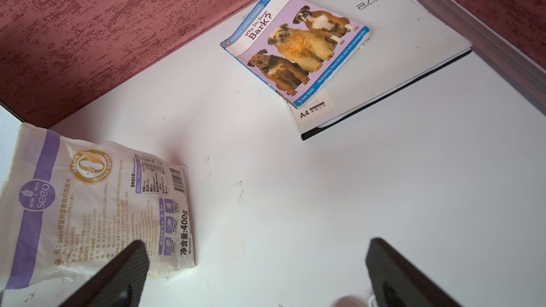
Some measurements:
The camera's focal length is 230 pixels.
**Moving the dog book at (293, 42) and the white pouch only sideways so that one eclipses the other as seen from the camera, which does the eclipsing, the white pouch or the dog book?**
the white pouch

**For someone standing opposite the camera and facing it, is the dog book to their left or right of the white pouch?**
left

**If the robot grabbed at the view's centre and missed the white pouch, on which side of the white pouch did that attempt land, left or right?**
right

**If a depth map placed the dog book at the distance where the white pouch really is, would the mapped distance for the dog book be too low or too high?**
too low

**If rows were numbered upward starting from the bottom edge, which of the white pouch or the dog book would be in a lower-numbered row?**
the white pouch

